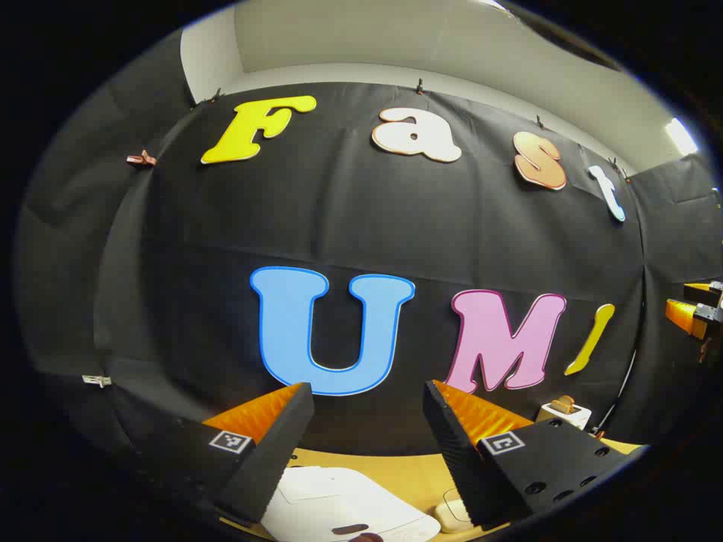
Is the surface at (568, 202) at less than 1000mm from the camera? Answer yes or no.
Yes
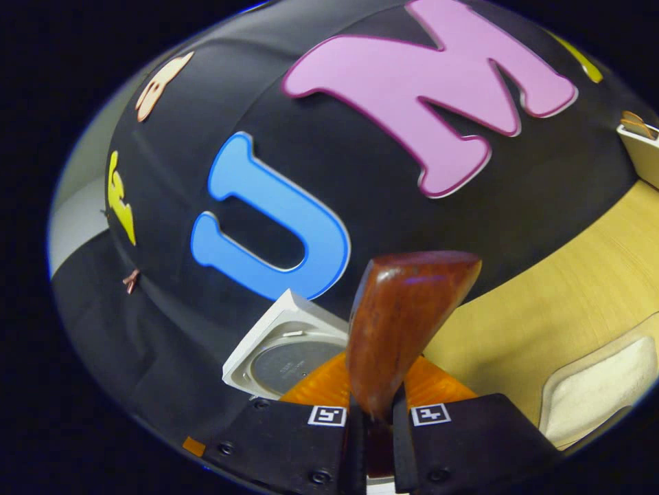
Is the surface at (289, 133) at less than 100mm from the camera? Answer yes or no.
No
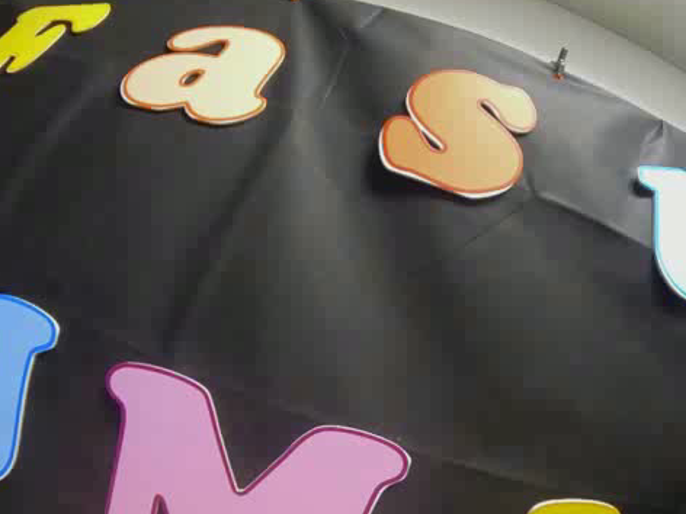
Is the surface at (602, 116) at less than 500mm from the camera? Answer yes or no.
No
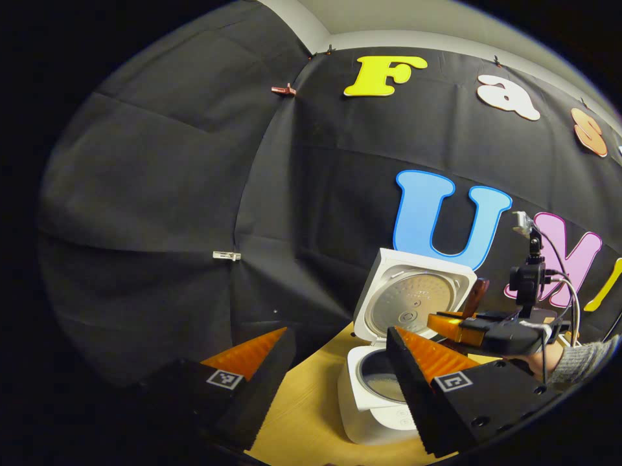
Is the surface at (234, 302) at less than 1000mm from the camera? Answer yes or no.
Yes
